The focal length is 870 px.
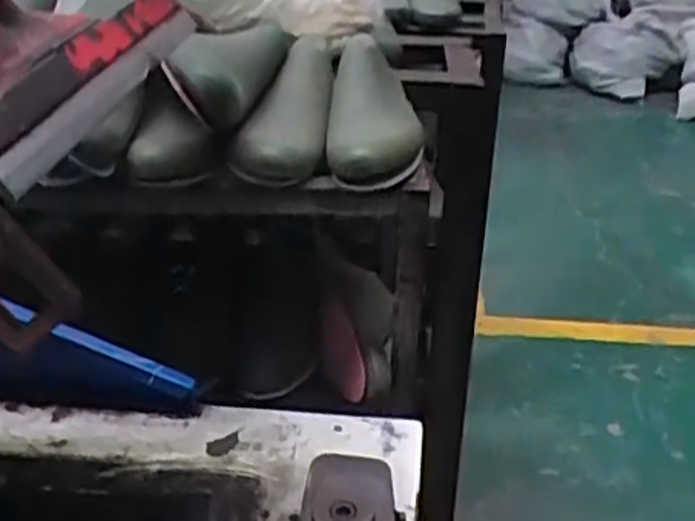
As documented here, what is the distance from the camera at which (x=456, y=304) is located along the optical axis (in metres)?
1.364

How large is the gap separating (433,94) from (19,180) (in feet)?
2.334

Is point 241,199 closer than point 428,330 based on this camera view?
Yes

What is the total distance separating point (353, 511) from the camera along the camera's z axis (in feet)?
2.015

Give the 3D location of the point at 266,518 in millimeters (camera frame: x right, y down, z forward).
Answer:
(-66, 209, 707)

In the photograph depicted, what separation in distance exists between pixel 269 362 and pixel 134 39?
0.480 metres

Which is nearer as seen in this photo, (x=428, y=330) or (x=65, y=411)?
(x=65, y=411)

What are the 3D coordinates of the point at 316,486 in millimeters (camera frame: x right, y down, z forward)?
(-22, 166, 638)

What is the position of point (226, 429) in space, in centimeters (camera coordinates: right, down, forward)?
(-11.0, 15.5, 79.7)

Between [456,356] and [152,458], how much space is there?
0.805 m

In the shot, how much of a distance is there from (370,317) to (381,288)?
0.445 feet

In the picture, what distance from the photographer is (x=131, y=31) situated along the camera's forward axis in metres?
0.513

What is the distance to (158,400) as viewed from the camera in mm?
821

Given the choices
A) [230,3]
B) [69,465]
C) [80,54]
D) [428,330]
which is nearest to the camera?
[80,54]

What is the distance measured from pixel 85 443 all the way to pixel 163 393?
81 mm

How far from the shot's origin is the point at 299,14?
100.0 centimetres

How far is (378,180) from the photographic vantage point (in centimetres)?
78.7

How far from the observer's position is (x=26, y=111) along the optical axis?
0.382 meters

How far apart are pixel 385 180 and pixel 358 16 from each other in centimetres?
29.5

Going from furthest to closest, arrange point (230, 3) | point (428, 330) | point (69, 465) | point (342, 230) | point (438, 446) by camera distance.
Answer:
1. point (438, 446)
2. point (428, 330)
3. point (342, 230)
4. point (230, 3)
5. point (69, 465)

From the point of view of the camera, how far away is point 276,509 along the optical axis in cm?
71.6

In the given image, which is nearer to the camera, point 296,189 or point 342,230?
point 296,189

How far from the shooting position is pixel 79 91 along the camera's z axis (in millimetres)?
440
